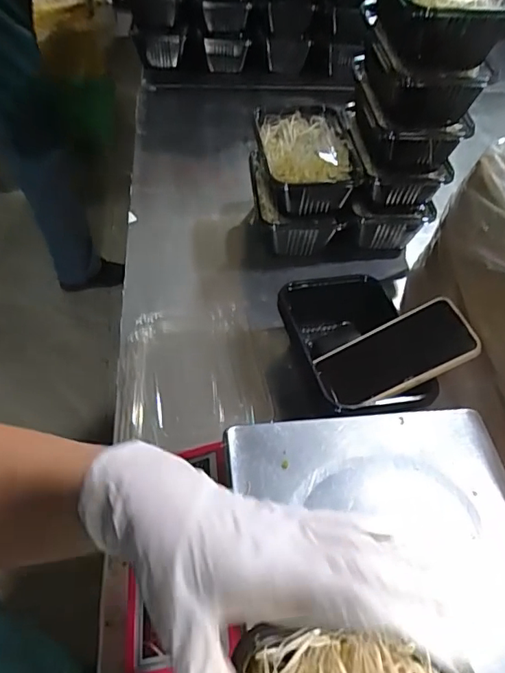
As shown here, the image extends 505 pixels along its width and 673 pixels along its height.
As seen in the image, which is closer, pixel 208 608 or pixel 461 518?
pixel 208 608

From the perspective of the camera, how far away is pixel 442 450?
0.404m

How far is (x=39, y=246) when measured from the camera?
1726 mm

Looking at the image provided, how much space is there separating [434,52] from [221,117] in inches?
23.72

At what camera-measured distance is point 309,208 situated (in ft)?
2.194

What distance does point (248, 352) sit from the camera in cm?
63.3

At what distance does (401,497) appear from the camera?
383mm

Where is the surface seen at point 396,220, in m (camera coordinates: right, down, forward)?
(0.193, -0.153, 0.704)

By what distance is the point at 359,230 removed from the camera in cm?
72.4

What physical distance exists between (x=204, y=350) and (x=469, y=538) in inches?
14.57

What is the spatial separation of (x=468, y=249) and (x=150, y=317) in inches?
13.98

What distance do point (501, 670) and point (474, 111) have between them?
0.907m

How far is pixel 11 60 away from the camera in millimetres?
1265

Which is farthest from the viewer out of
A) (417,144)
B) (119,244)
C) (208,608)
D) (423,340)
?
(119,244)

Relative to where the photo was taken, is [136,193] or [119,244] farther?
[119,244]

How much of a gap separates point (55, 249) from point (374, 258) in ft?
4.242

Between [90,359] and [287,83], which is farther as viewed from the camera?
[90,359]

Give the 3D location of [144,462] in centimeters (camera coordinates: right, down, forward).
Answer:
(-5.4, 6.3, 25.0)

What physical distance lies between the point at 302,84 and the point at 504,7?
2.011 feet

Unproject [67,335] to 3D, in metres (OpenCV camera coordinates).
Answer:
(-0.643, 0.001, 1.790)

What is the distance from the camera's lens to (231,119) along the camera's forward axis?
3.541ft

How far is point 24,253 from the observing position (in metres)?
1.731

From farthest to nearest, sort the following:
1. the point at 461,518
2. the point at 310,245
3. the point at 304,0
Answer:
the point at 304,0
the point at 310,245
the point at 461,518
